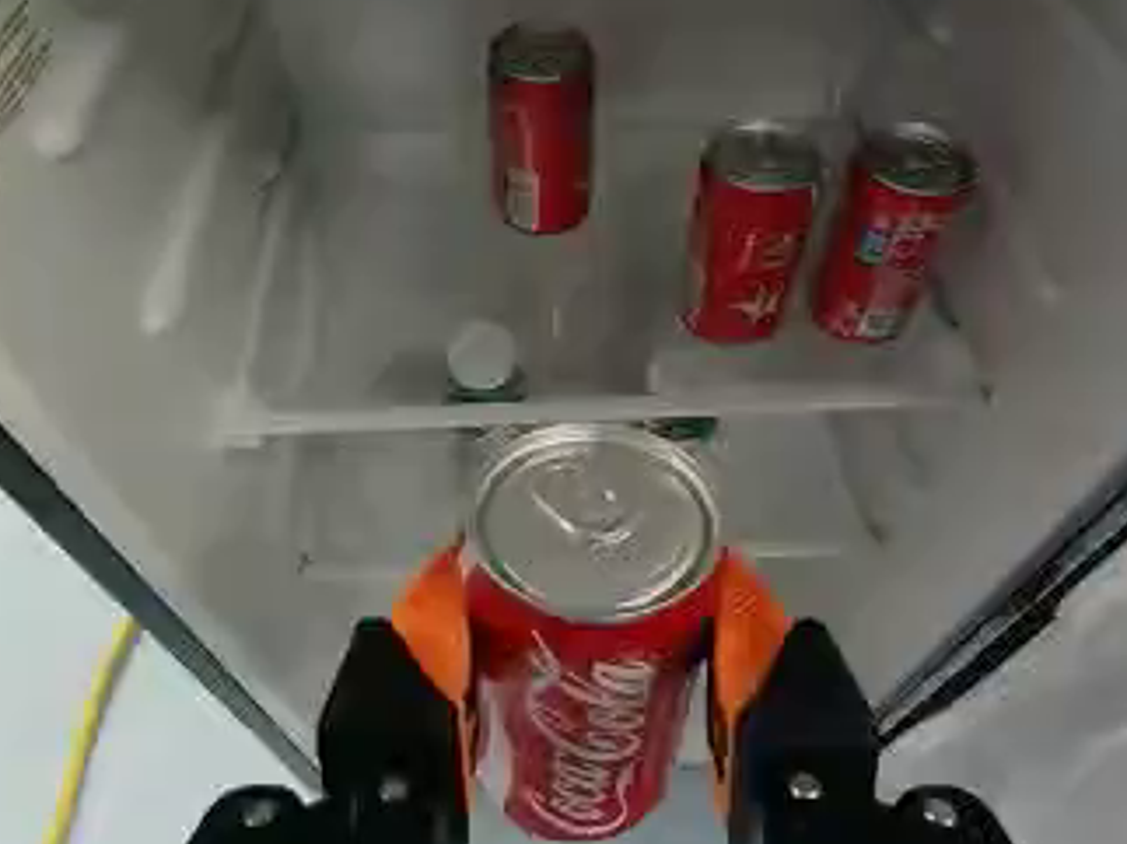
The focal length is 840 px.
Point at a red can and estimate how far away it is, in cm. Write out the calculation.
Location: (540, 68)
Endpoints: (540, 26), (540, 232)
Apparent size = 232 - 26 = 206 px
True size ≈ 10.6 cm
Depth = focal length * true size / apparent size = 840 * 10.6 / 206 = 43.2 cm
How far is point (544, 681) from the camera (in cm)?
14.1
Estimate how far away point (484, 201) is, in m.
0.584
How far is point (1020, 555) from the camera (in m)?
0.423
